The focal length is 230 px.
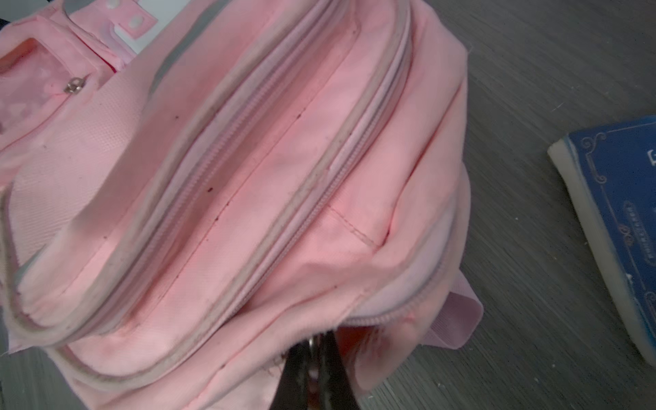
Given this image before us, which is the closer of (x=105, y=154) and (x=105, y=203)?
(x=105, y=203)

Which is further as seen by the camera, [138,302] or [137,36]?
[137,36]

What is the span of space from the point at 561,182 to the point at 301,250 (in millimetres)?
210

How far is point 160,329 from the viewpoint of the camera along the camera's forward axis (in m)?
0.092

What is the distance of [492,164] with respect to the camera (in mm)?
184

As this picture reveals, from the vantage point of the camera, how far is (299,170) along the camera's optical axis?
0.095 m

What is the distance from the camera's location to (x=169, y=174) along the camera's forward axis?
0.296ft

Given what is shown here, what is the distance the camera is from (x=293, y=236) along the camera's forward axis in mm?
95

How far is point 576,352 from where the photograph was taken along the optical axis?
148 mm

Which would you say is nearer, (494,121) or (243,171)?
(243,171)

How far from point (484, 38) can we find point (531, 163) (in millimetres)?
121

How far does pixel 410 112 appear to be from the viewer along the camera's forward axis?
101 millimetres

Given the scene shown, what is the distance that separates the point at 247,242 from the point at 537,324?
0.197 metres

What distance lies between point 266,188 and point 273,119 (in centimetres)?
3.0

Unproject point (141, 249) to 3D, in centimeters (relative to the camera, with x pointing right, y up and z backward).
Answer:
(-6.7, -1.6, -9.0)

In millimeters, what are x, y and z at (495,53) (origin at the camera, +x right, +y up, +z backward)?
(164, 130, -208)

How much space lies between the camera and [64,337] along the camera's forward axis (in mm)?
89
